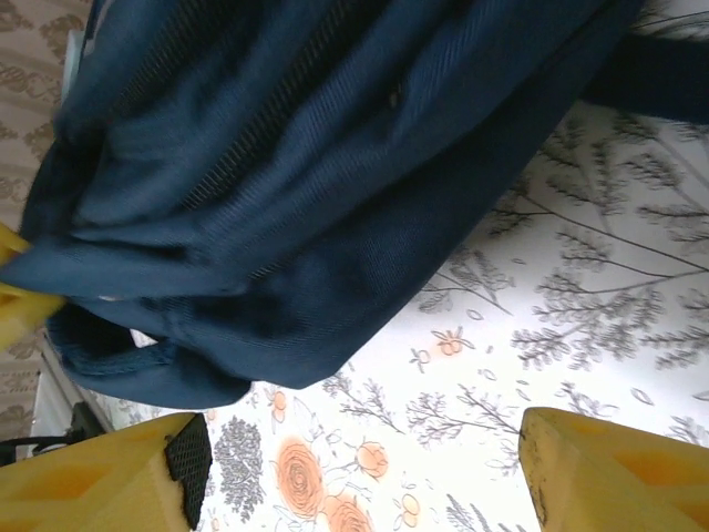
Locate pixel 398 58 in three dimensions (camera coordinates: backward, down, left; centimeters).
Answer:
(-8.7, -4.2, -0.8)

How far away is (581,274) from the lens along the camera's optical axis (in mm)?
146

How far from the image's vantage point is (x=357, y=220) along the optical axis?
0.377 ft

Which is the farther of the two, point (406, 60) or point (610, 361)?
point (610, 361)

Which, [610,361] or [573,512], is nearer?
[573,512]

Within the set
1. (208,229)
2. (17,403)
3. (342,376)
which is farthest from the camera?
(17,403)

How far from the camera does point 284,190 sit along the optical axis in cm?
9.8

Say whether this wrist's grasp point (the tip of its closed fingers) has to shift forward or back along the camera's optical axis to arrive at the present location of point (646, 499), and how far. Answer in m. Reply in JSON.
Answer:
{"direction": "back", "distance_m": 0.036}

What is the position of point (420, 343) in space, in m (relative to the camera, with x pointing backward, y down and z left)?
(-0.188, 0.034, -0.027)

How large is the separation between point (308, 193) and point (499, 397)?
113mm

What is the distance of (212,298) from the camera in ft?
0.42

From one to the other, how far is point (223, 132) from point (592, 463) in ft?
0.31

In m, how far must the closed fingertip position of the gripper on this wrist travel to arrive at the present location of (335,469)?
0.14

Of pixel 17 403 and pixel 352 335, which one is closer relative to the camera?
pixel 352 335

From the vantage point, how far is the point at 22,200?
0.58 meters

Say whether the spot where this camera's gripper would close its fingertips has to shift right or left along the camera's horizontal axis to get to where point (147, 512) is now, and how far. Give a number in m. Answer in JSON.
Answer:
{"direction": "left", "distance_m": 0.035}

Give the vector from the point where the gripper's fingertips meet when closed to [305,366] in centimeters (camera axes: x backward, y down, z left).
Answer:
(-4.0, -0.5, 1.7)

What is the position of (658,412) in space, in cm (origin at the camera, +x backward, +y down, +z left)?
(-12.9, 4.4, -9.1)

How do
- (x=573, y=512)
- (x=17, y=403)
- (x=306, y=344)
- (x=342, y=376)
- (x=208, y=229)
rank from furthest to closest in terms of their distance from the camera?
(x=17, y=403) > (x=342, y=376) > (x=306, y=344) > (x=208, y=229) > (x=573, y=512)

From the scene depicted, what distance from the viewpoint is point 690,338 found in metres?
0.12

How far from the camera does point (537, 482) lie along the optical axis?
86mm

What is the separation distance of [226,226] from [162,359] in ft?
0.21

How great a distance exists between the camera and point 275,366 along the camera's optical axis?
0.13 m

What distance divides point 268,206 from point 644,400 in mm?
126

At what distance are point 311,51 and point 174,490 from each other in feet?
0.29

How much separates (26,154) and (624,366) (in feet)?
2.34

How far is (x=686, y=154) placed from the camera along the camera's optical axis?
0.13m
